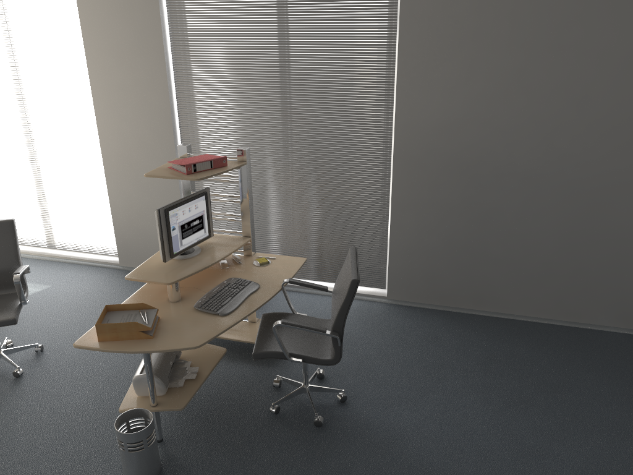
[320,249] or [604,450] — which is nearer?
[604,450]

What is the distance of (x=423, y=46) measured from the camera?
4.12 metres

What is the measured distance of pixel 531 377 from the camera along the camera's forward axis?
13.0 ft

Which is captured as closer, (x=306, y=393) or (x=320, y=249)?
(x=306, y=393)

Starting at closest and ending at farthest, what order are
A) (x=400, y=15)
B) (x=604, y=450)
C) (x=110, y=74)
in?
(x=604, y=450), (x=400, y=15), (x=110, y=74)

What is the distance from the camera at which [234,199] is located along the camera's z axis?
5134mm

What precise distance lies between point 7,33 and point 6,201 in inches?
69.5

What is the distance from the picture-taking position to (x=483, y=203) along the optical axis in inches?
175

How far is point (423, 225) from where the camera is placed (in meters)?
4.65

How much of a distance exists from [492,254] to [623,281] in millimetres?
1016

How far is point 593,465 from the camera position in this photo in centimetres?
321

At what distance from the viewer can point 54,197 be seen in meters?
5.69

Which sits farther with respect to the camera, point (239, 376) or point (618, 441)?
point (239, 376)

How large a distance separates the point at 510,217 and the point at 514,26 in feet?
4.73

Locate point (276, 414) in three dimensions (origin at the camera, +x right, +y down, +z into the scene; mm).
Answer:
(-267, 1165, 3619)

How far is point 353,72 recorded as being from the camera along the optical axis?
14.4 ft

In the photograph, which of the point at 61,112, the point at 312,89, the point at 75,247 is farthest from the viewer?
the point at 75,247

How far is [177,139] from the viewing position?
504cm

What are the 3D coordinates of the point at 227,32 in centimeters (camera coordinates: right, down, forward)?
(-74, -171, 456)

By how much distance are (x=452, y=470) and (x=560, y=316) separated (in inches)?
80.4

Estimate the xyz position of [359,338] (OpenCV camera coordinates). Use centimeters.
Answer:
(35, 82, 446)

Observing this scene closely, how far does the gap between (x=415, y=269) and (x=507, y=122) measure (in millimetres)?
1449

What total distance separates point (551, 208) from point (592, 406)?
1.50 m
